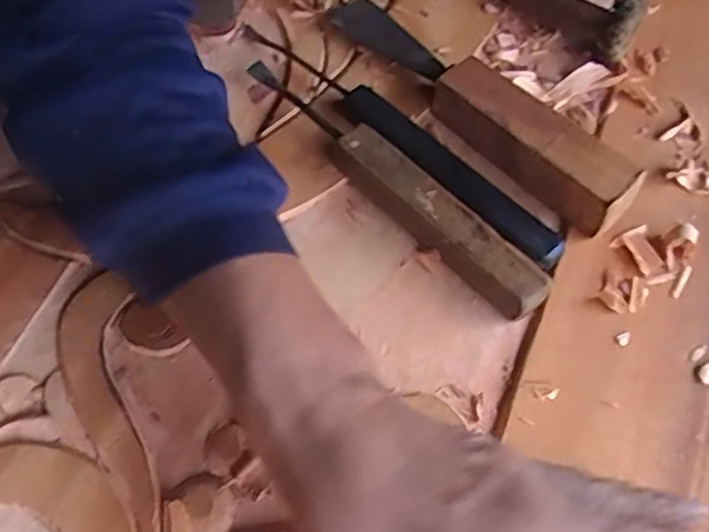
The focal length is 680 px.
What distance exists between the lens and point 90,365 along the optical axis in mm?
332

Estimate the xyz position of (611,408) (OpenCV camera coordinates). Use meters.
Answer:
(0.126, 0.070, 0.334)

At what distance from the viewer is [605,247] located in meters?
0.380

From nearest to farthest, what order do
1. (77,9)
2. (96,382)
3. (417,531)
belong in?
1. (417,531)
2. (77,9)
3. (96,382)

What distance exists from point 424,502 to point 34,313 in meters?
0.224

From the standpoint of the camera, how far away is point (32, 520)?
0.299 metres

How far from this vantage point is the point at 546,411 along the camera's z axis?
332mm

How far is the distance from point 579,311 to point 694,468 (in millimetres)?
91

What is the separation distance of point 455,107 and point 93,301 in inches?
8.99

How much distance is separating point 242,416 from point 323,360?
3.6cm

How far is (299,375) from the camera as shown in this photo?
0.829ft

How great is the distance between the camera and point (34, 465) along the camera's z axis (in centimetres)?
30.8

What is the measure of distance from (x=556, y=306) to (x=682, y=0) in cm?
26.8

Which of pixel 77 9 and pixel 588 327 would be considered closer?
pixel 77 9

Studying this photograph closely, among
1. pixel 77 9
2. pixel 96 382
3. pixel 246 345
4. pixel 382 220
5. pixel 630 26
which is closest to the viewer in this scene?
pixel 246 345

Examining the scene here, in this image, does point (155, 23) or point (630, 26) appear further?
point (630, 26)

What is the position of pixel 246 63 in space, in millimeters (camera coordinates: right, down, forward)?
(-70, -130, 442)

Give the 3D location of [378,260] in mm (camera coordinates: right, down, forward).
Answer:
(13, -3, 375)

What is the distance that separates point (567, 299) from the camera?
1.192ft

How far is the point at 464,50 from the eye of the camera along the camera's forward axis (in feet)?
1.462

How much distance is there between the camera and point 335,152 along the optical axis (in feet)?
1.298

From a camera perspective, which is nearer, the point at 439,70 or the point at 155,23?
the point at 155,23
